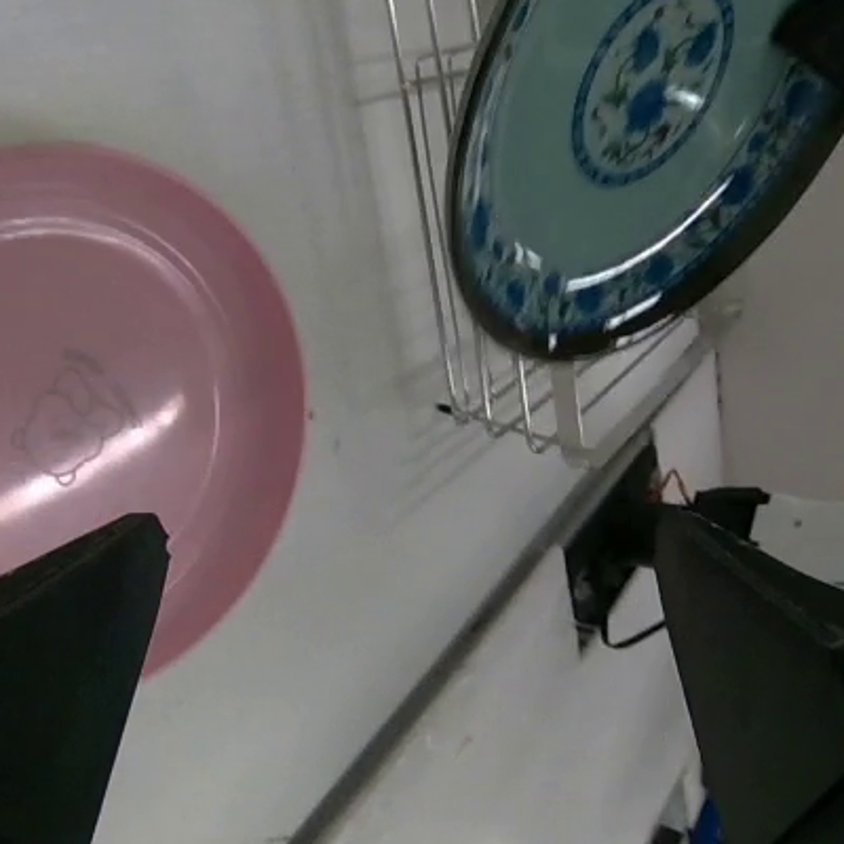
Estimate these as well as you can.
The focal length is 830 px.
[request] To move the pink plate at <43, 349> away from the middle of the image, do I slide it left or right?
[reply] Left
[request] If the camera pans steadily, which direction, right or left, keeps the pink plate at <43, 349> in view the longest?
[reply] Left
